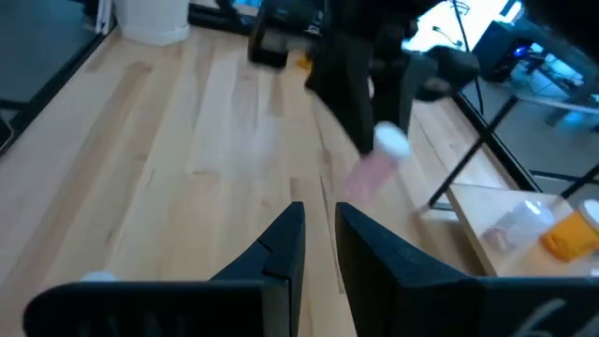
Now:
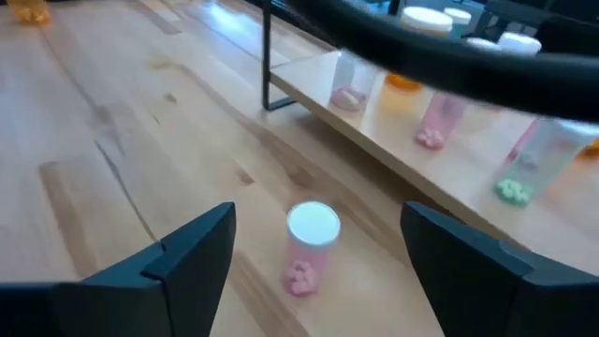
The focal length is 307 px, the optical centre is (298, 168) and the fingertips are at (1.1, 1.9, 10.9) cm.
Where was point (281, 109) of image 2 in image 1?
[440, 210]
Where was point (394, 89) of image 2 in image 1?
[544, 252]
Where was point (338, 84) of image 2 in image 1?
[498, 225]
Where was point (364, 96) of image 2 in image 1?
[513, 246]
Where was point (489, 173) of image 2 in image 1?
out of view
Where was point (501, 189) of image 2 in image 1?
out of view
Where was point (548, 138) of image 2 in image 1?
out of view
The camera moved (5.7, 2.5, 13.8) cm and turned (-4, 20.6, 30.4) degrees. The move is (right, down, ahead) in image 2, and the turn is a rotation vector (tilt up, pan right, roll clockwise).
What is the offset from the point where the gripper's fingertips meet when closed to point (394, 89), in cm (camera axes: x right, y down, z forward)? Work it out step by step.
Match in image 1: (544, 252)
Lens distortion: small
Without the rotation = (544, 252) rotated by (4, -20.6, -30.4) degrees = (403, 132)
Parallax in y = 132 - 89 = 43 px
Pixels from centre = 132 - 168 = -36 px
Depth = (focal length · move down - pixels from centre · move ahead) / parallax = (307 · 2.5 - (-36) · 13.8) / 43 = (767.5 - (-496.8)) / 43 = 1264.3 / 43 = 29.4 cm
Right of the camera = (x - centre x) · depth / focal length = (394 - 298) · 29.4 / 307 = 9.2 cm
Down from the camera = (y - centre y) · depth / focal length = (89 - 168) · 29.4 / 307 = -7.6 cm
From the fingertips = (right, down, depth) - fingertips = (9.2, -7.6, 29.4) - (1.1, 1.9, 10.9) = (8.1, -9.5, 18.5) cm
Between the fingers? no
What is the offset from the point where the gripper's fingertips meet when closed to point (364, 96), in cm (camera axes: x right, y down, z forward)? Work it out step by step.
Match in image 1: (513, 246)
Lens distortion: small
Without the rotation = (513, 246) rotated by (4, -20.6, -30.4) degrees = (383, 140)
Parallax in y = 140 - 96 = 44 px
Pixels from centre = 140 - 168 = -28 px
Depth = (focal length · move down - pixels from centre · move ahead) / parallax = (307 · 2.5 - (-28) · 13.8) / 44 = (767.5 - (-386.4)) / 44 = 1153.9 / 44 = 26.2 cm
Right of the camera = (x - centre x) · depth / focal length = (364 - 298) · 26.2 / 307 = 5.6 cm
Down from the camera = (y - centre y) · depth / focal length = (96 - 168) · 26.2 / 307 = -6.1 cm
From the fingertips = (right, down, depth) - fingertips = (5.6, -6.1, 26.2) - (1.1, 1.9, 10.9) = (4.5, -8.0, 15.3) cm
Between the fingers? no
